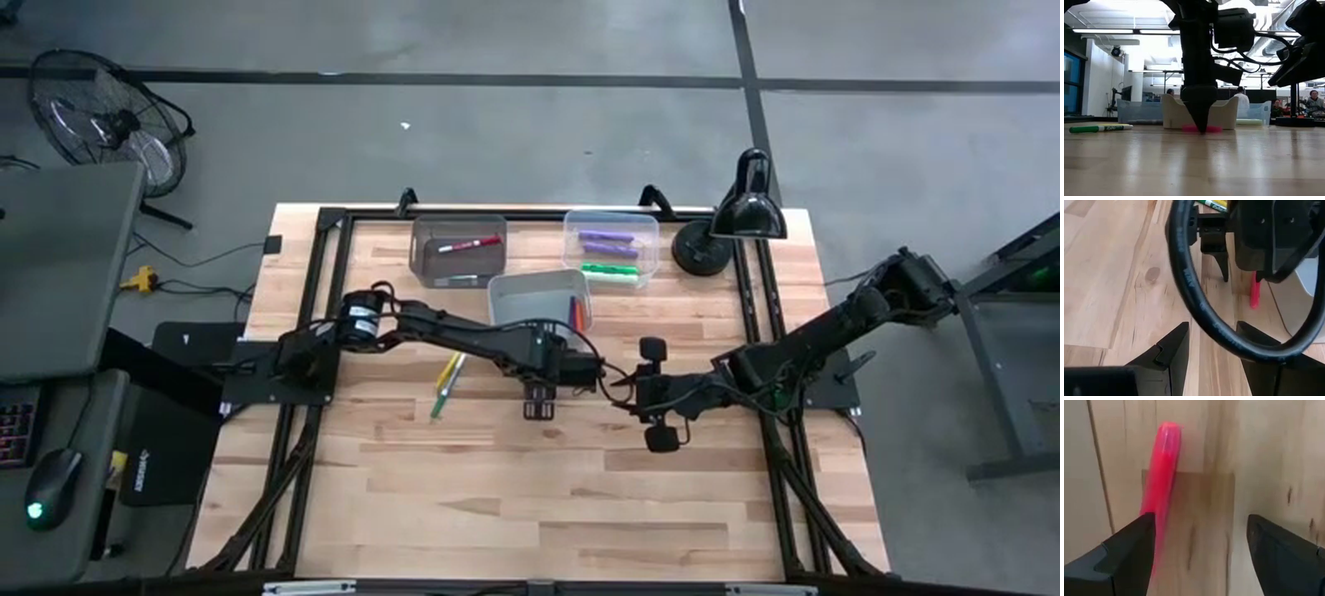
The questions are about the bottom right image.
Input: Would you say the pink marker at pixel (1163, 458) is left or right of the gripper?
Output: Left
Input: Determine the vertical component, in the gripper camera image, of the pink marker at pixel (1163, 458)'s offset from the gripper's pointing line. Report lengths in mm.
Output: Up: 28 millimeters
